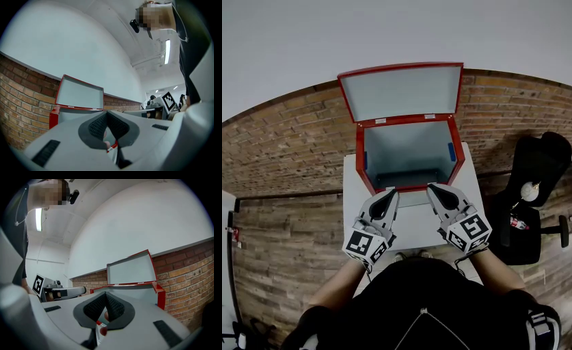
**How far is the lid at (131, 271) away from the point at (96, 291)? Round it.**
27 cm.

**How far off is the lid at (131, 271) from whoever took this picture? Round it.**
33 cm.

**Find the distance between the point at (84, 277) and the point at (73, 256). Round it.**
98 cm.

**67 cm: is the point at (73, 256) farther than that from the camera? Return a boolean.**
True

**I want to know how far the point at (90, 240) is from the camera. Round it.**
84 cm.

